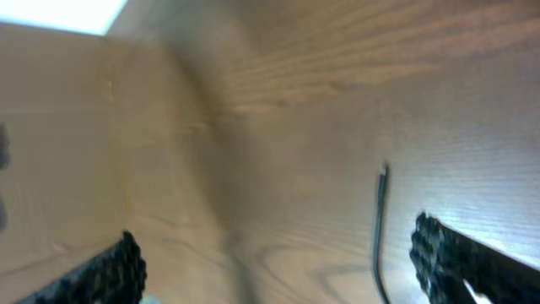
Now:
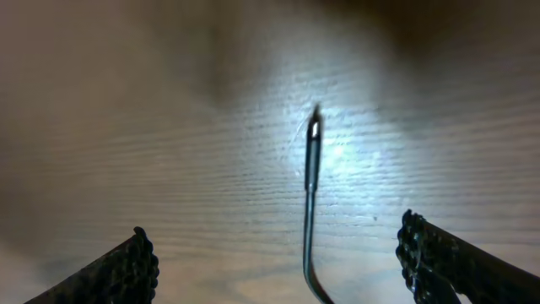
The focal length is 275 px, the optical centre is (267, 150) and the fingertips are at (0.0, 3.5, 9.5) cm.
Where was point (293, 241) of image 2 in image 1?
[369, 245]
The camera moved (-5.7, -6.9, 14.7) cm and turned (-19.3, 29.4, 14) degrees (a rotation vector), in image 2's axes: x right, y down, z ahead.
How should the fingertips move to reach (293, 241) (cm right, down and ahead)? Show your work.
Match in image 1: (369, 245)
Lens distortion: small
Corrected for the turn = (369, 245) rotated by (19.3, -29.4, -14) degrees = (229, 137)
Parallax in y = 137 - 241 = -104 px
Pixels from centre = 137 - 150 = -13 px
Depth = (focal length * move down - pixels from centre * move ahead) / parallax = (275 * (-6.9) - (-13) * 14.7) / (-104) = (-1897.5 - (-191.1)) / (-104) = -1706.4 / (-104) = 16.4 cm
Right of the camera = (x - centre x) * depth / focal length = (293 - 267) * 16.4 / 275 = 1.6 cm
Down from the camera = (y - centre y) * depth / focal length = (241 - 150) * 16.4 / 275 = 5.4 cm
From the fingertips = (right, down, depth) - fingertips = (1.6, 5.4, 16.4) - (0.0, 3.5, 9.5) = (1.6, 1.9, 6.9) cm
Would closing now pinch that exact spot? no
